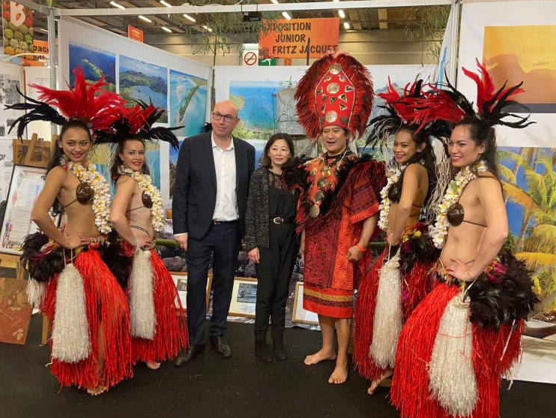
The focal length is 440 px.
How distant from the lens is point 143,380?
285cm

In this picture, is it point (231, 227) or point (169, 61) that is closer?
point (231, 227)

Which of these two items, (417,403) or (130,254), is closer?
(417,403)

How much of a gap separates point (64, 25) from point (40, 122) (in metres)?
5.09

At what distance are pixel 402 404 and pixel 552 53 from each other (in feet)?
7.77

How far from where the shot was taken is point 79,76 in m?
2.63

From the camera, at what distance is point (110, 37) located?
3.77m

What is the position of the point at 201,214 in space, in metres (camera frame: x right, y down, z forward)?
(-0.52, 0.04, 3.02)

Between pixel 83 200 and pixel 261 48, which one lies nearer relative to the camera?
pixel 83 200

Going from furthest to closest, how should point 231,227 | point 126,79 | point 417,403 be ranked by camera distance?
1. point 126,79
2. point 231,227
3. point 417,403

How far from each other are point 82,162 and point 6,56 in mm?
9275

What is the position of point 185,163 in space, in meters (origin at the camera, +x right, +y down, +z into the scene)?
(-0.63, -0.31, 3.01)

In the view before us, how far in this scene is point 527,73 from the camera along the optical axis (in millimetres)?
2872

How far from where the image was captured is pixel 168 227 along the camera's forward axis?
15.7 feet

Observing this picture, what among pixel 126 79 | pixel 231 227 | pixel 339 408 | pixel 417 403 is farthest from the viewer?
pixel 126 79

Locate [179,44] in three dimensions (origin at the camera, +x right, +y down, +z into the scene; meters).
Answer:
(-2.68, -4.47, 12.02)

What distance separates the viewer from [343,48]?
38.5 feet

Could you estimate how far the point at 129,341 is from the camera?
2.77 metres

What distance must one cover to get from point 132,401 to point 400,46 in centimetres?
1111

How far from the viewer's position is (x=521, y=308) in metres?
2.00

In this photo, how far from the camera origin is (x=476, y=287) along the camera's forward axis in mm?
2059

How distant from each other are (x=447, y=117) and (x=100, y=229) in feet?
6.91

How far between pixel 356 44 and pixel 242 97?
26.9 ft
